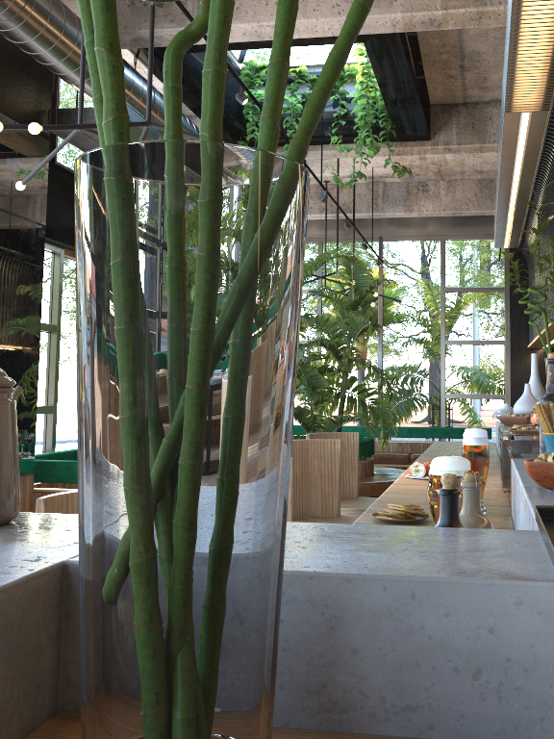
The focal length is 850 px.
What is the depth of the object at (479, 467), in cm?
234.1
